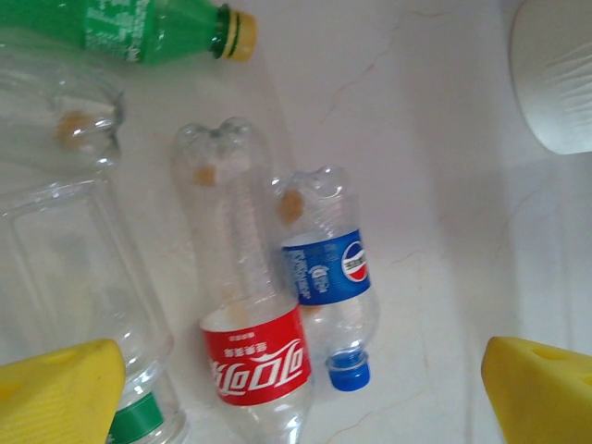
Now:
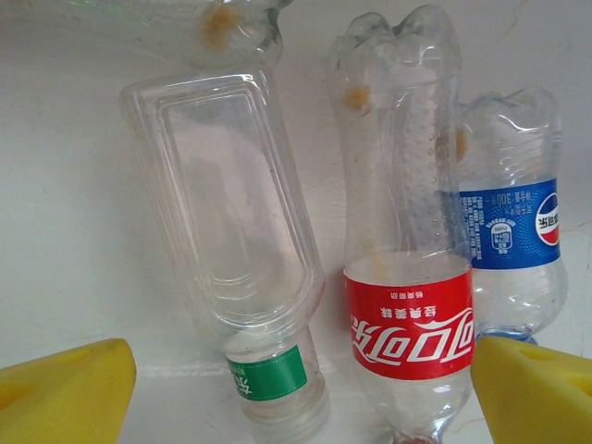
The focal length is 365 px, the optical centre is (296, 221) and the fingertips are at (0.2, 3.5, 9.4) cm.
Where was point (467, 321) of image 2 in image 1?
[295, 350]
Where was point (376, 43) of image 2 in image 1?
[199, 145]
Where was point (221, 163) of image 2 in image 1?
[68, 252]
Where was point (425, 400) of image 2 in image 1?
[270, 420]
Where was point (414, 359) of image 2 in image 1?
[254, 387]
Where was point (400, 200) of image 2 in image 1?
[235, 260]
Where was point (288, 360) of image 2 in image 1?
[143, 405]
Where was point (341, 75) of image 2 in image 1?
[180, 168]
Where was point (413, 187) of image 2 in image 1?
[244, 249]
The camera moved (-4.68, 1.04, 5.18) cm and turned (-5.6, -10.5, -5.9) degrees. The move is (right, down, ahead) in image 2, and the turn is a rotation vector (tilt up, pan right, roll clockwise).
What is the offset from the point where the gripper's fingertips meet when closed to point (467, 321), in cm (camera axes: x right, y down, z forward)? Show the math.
In image 1: (295, 350)
Lens distortion: small
Without the rotation = (295, 350) rotated by (5.6, 10.5, 5.9) degrees = (350, 315)
Shift in x = 350 − 467 = -117 px
Pixels from centre = 350 − 296 = 54 px
Depth = (focal length × move right − pixels from centre × move ahead) ÷ shift = (365 × (-4.68) − 54 × 5.18) ÷ (-117) = (-1708.2 − 279.72) ÷ (-117) = -1987.92 ÷ (-117) = 17.0 cm
Right of the camera = (x − centre x) × depth ÷ focal length = (467 − 296) × 17.0 ÷ 365 = 8.0 cm
Down from the camera = (y − centre y) × depth ÷ focal length = (321 − 221) × 17.0 ÷ 365 = 4.7 cm
From the fingertips = (right, down, depth) − fingertips = (8.0, 4.7, 17.0) − (0.2, 3.5, 9.4) = (7.8, 1.2, 7.6) cm
Between the fingers? no
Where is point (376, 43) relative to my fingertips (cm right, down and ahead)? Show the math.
In image 1: (199, 145)
Lens distortion: small
Without the rotation = (199, 145) rotated by (5.6, 10.5, 5.9) degrees = (276, 103)
Shift in x = 276 − 376 = -100 px
Pixels from centre = 276 − 296 = -20 px
Depth = (focal length × move right − pixels from centre × move ahead) ÷ shift = (365 × (-4.68) − (-20) × 5.18) ÷ (-100) = (-1708.2 − (-103.6)) ÷ (-100) = -1604.6 ÷ (-100) = 16.0 cm
Right of the camera = (x − centre x) × depth ÷ focal length = (376 − 296) × 16.0 ÷ 365 = 3.5 cm
Down from the camera = (y − centre y) × depth ÷ focal length = (43 − 221) × 16.0 ÷ 365 = -7.8 cm
From the fingertips = (right, down, depth) − fingertips = (3.5, -7.8, 16.0) − (0.2, 3.5, 9.4) = (3.3, -11.3, 6.6) cm
Between the fingers? no
